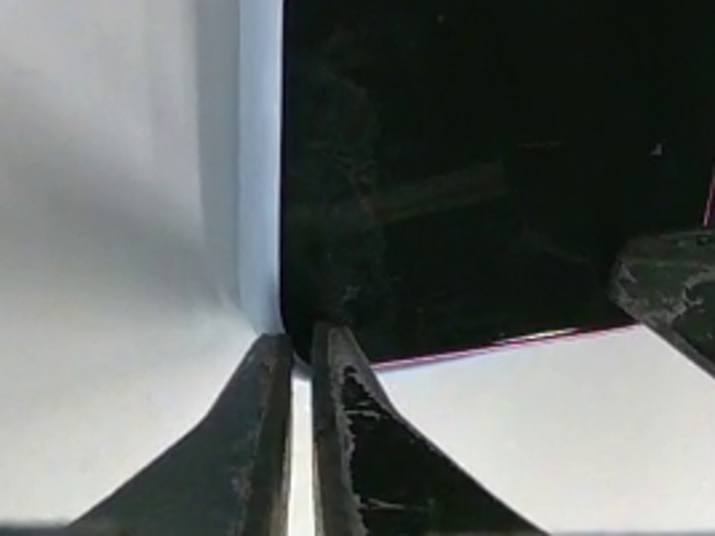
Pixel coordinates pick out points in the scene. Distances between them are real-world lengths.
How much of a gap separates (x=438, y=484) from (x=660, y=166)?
8.5cm

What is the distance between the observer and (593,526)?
8.33 inches

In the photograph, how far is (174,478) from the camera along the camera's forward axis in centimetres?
9.0

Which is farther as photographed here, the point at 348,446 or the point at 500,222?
the point at 500,222

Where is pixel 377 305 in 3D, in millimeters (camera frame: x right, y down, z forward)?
(2, 5, 149)

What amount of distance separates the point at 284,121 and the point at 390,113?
0.047 feet

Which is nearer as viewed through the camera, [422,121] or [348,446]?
[348,446]

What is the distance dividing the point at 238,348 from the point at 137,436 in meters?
0.020

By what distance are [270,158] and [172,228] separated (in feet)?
0.055

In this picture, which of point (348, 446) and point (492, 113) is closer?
point (348, 446)

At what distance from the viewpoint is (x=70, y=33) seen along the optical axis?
12.3cm

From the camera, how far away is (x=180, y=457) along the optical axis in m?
0.096

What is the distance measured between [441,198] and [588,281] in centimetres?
3.2

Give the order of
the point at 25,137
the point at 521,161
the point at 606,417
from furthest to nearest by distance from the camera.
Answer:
the point at 606,417 → the point at 521,161 → the point at 25,137

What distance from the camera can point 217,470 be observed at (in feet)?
0.301

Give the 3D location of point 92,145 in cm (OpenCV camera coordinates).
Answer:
(-3.4, -1.6, 13.0)

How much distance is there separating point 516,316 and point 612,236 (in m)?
0.019

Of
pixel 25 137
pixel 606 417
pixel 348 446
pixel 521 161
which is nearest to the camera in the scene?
pixel 348 446

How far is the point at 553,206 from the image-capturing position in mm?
153

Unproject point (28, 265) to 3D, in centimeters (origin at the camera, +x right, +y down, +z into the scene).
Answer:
(-4.4, 0.0, 13.3)

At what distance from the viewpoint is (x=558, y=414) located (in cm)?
19.2

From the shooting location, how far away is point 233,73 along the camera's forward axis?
135 mm

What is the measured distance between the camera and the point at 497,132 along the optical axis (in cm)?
14.4
